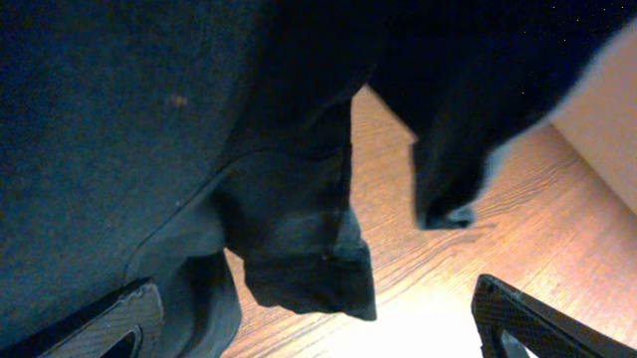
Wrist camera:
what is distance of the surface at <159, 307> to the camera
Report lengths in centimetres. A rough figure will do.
10
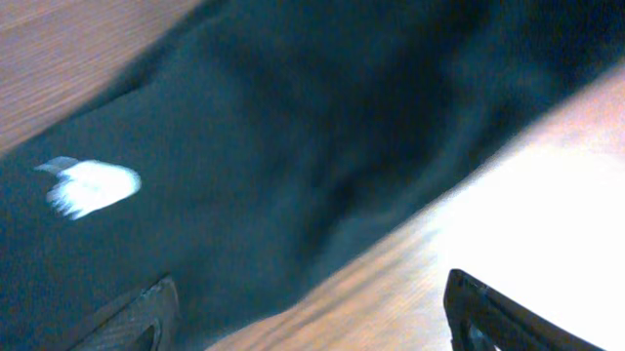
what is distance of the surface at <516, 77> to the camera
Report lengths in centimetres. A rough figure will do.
25
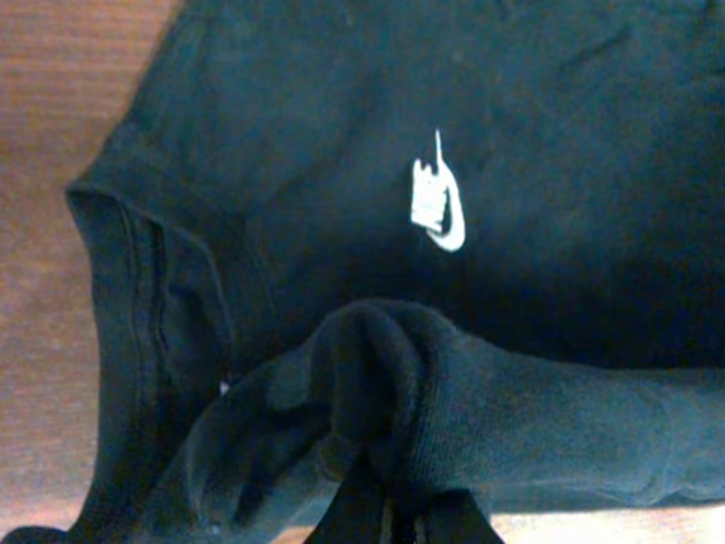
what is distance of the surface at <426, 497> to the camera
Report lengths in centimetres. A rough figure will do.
6
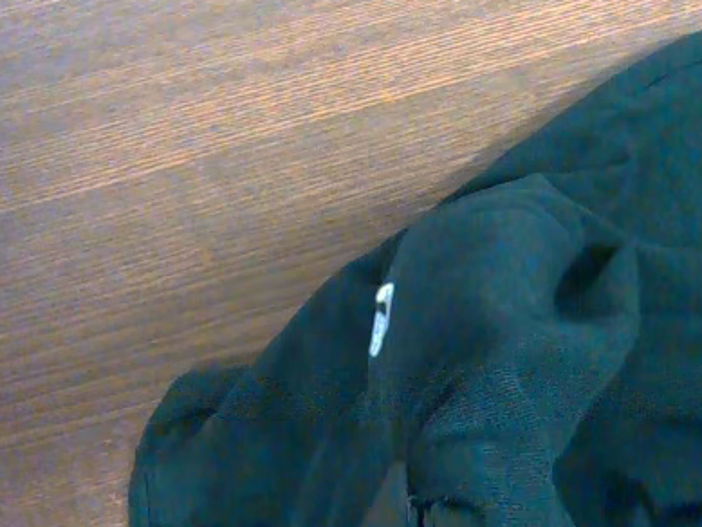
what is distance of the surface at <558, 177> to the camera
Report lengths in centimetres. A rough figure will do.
23
